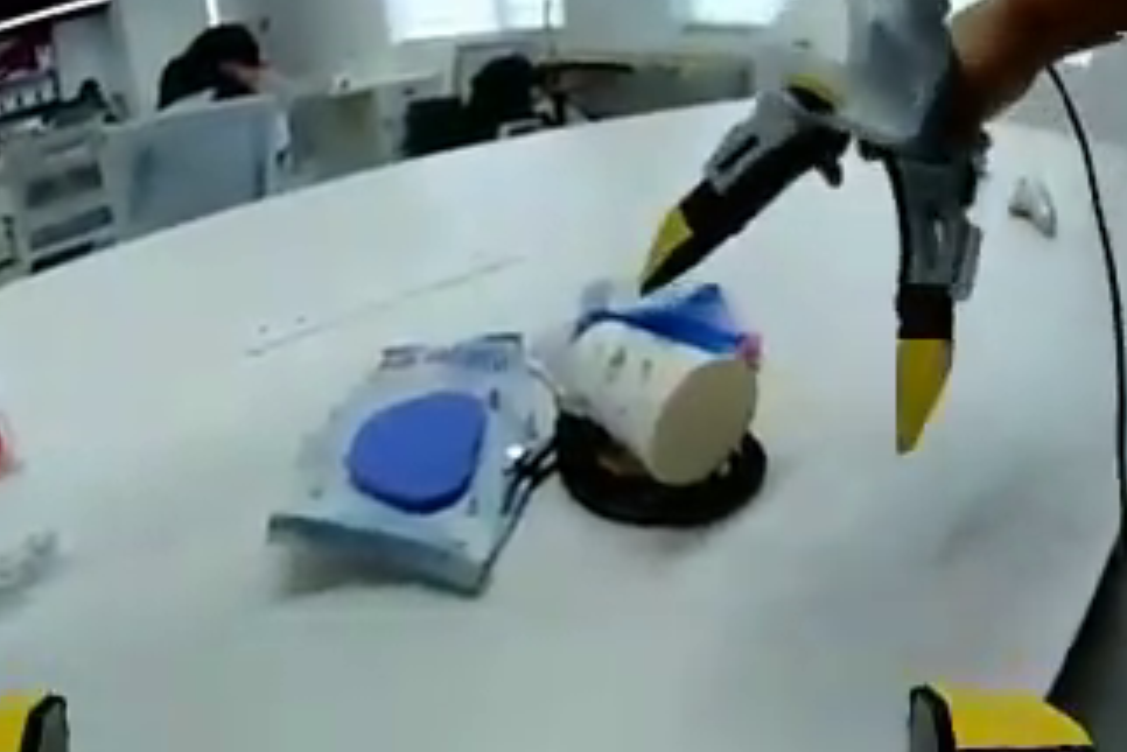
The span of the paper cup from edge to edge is 5.8 cm.
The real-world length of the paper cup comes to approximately 9.6 cm.
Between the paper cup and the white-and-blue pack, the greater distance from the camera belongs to the white-and-blue pack.
